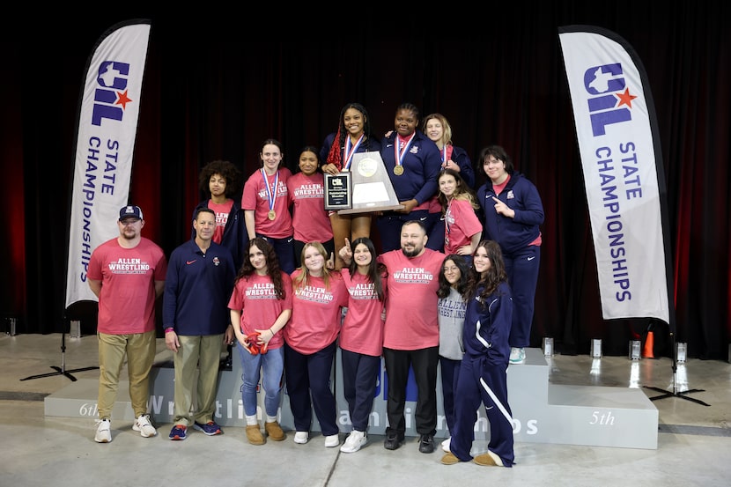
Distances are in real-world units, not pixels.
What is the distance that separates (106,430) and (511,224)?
2.97 metres

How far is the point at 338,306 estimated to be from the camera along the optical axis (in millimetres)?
4492

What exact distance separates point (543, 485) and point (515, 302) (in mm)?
1184

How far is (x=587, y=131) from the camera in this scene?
17.6 feet

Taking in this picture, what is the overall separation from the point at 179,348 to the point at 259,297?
2.16ft

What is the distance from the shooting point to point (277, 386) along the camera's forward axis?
178 inches

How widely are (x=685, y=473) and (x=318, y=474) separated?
218cm

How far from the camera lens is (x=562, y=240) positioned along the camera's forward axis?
22.3 ft

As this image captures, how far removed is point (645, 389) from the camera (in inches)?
228

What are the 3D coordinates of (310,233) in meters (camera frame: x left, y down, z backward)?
(0.40, -0.07, -5.06)

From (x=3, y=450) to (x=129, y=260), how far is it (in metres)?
1.42

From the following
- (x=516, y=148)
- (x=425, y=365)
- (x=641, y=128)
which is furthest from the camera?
(x=516, y=148)

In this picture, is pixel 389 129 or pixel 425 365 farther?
pixel 389 129

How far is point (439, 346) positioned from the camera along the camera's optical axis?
171 inches

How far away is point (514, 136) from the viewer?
6.73 m

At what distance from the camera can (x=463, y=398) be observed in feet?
13.6

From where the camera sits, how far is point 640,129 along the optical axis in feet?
17.2

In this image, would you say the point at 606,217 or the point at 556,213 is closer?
the point at 606,217

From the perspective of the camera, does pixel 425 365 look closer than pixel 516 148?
Yes

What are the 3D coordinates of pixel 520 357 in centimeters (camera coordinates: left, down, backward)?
(-103, 75, -462)

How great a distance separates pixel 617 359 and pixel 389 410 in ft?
10.8

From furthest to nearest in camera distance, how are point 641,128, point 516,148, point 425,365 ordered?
1. point 516,148
2. point 641,128
3. point 425,365

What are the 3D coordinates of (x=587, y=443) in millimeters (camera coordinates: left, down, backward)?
(-1463, 1320, -4590)
